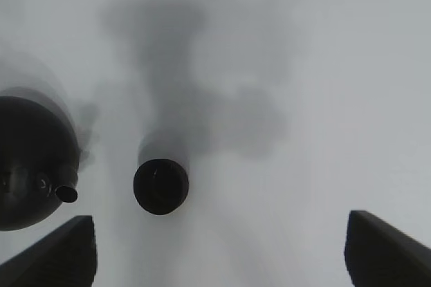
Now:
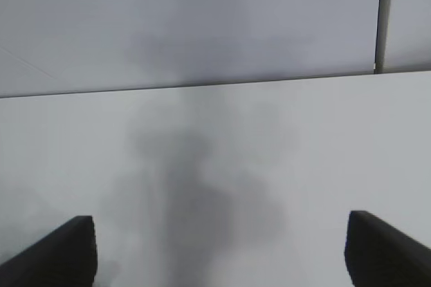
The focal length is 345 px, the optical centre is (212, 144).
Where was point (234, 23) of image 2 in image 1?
out of view
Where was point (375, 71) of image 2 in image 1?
out of view
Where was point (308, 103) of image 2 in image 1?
out of view
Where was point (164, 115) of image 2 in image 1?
out of view
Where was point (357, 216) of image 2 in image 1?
on the gripper
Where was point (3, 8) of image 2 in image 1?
out of view
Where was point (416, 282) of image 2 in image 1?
on the gripper
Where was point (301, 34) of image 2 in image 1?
out of view
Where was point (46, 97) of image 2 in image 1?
out of view
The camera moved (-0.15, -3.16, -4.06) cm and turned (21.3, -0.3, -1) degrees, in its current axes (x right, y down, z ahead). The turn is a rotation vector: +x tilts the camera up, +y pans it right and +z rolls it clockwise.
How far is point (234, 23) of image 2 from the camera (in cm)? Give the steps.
Same point in image 1: out of view, so can't triangulate
Depth ≈ 42.4 cm
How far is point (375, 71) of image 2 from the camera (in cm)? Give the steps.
Same point in image 1: out of view, so can't triangulate
Depth ≈ 48.5 cm
